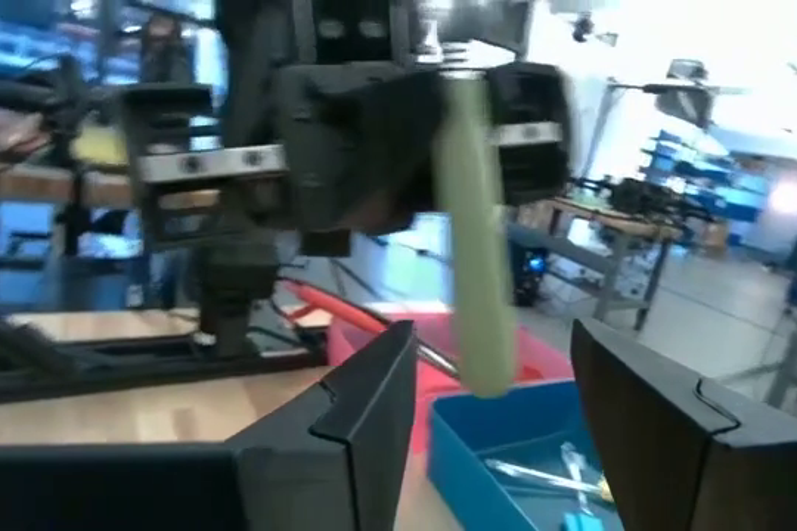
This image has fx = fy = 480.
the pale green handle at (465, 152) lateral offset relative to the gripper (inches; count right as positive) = -0.3
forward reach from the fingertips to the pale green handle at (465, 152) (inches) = 1.5
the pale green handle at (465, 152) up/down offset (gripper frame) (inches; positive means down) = -1.5
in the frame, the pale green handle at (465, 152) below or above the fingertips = above
